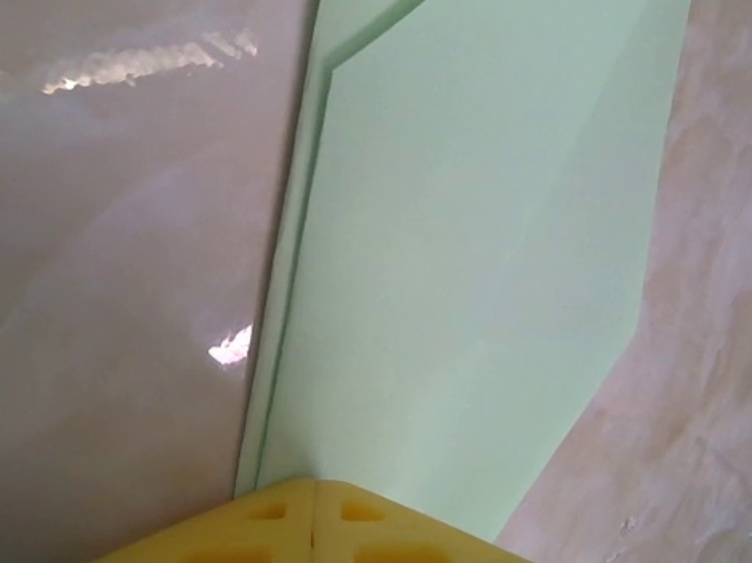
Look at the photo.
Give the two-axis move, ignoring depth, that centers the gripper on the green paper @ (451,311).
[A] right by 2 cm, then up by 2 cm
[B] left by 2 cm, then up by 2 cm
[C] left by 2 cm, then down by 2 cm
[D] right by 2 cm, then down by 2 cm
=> A
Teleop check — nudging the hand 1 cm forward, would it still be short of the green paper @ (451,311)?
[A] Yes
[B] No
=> A
